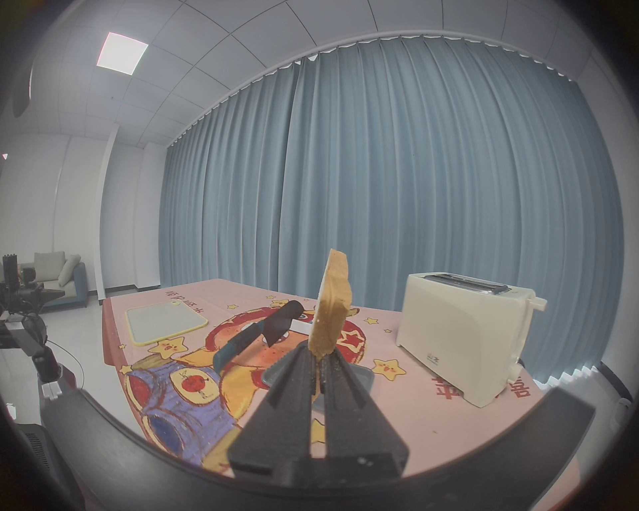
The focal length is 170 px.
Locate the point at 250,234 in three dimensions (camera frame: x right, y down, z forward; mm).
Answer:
(-590, -182, 1425)

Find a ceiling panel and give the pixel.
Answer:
[121,53]

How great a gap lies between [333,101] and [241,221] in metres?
1.27

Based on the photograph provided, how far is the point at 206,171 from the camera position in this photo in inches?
67.52

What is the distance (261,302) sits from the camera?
1.870 ft

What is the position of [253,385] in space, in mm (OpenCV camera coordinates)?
(-99, 197, 213)

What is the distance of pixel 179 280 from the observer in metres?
2.19

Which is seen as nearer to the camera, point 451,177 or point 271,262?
point 451,177

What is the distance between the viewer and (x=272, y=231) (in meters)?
1.28

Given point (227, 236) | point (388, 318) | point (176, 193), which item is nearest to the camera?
point (388, 318)

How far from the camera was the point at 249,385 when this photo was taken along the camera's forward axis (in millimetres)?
211

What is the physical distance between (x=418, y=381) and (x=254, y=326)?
0.29 metres

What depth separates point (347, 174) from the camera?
3.460 ft

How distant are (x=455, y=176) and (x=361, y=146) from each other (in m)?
0.61

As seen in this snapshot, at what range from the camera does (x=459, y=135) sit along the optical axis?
74.1cm

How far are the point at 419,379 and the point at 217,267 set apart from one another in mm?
1913

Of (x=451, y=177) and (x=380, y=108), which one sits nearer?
(x=451, y=177)

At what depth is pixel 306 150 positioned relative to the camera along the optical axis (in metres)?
1.18
